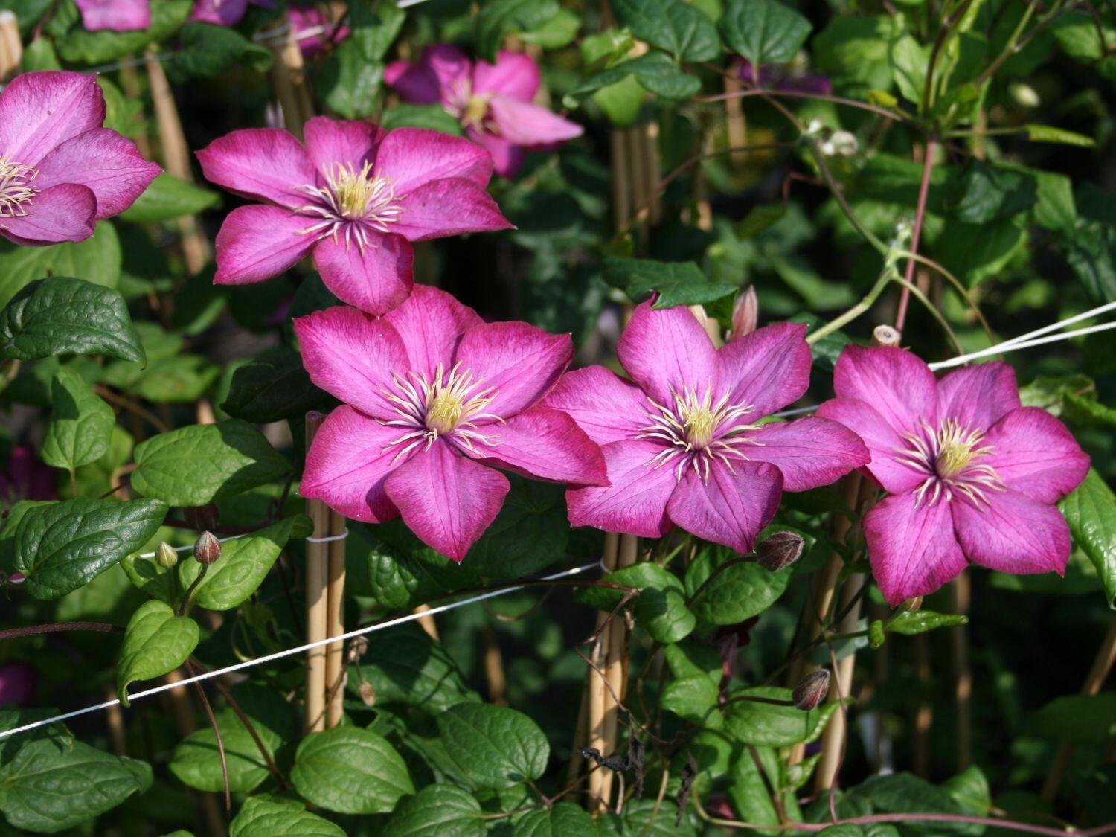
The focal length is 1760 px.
Euclidean distance the green leaf located at (x=205, y=463) to the reddish vine stem located at (x=917, y=228): 368 mm
the pink clematis flower located at (x=700, y=430) depth estimate: 712 mm
more distant: the reddish vine stem located at (x=917, y=228) or the bamboo stake located at (x=316, y=600): the reddish vine stem
farthest of the surface at (x=539, y=284) and the surface at (x=49, y=518): the surface at (x=539, y=284)
the clematis petal located at (x=542, y=449) range from camera: 687 mm
camera depth of the green leaf located at (x=205, y=463): 716 mm
